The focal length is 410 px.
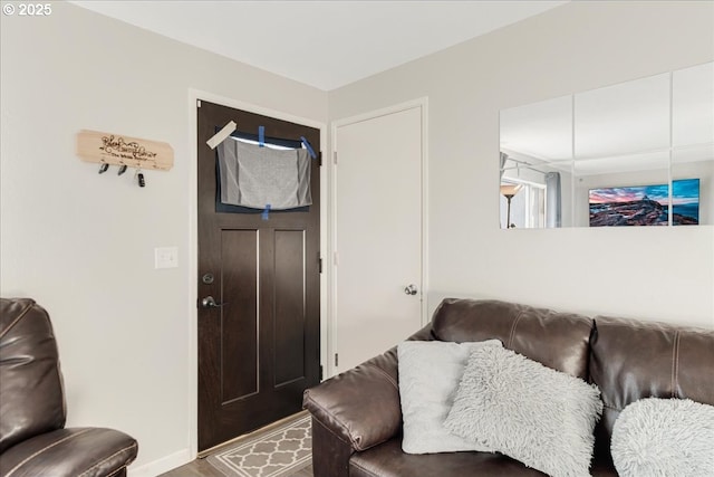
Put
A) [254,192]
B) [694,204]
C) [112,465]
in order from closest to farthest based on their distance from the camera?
[112,465], [694,204], [254,192]

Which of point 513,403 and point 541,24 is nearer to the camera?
point 513,403

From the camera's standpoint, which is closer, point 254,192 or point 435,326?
point 435,326

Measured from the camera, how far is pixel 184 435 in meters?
2.33

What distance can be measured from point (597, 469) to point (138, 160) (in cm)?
242

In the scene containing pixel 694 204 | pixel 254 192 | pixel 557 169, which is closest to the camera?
pixel 694 204

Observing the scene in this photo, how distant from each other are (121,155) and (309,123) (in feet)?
4.36

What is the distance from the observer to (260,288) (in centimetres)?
270

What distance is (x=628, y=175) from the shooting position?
1.79 m

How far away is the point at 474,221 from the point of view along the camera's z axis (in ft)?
7.55

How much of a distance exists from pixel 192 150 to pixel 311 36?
3.10 feet

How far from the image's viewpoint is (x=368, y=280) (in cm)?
284

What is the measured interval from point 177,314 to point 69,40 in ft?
4.83

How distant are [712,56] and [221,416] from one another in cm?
301

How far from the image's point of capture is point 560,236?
2.00 meters

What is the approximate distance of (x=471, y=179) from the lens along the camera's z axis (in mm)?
2314

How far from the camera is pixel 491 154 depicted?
223 cm

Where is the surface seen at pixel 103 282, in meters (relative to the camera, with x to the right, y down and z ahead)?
(-1.28, 0.22, 2.06)

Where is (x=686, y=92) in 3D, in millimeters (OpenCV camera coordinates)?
(1350, -599, 1667)

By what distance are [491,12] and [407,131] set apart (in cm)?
80

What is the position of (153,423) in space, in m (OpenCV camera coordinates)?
(-1.11, 1.01, 2.22)

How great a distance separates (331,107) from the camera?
123 inches
